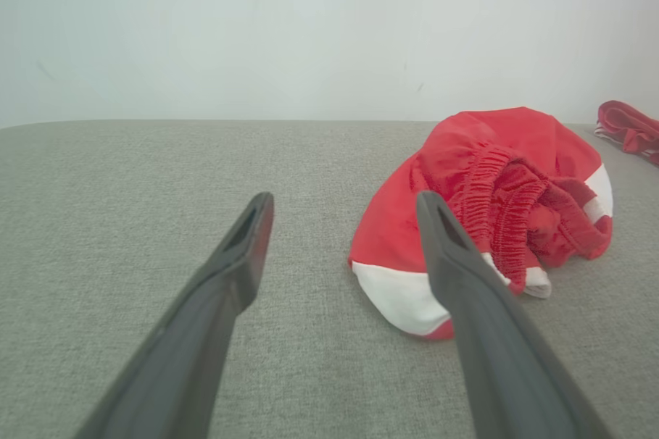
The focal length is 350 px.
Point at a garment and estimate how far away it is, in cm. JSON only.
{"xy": [551, 148], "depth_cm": 29.3}
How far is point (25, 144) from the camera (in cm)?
34.4
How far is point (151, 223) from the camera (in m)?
0.247
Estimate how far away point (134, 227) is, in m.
0.243
